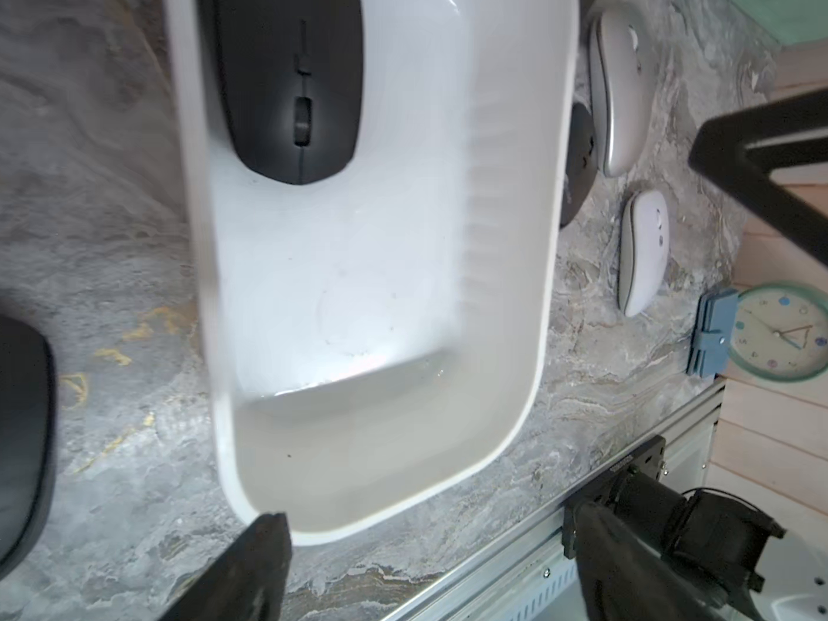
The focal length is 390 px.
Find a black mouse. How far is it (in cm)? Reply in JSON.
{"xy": [288, 62], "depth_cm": 14.4}
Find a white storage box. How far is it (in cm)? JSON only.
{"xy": [502, 215], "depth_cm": 22.2}
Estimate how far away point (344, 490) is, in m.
0.18
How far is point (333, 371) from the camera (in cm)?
21.2
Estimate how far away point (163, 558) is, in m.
0.18
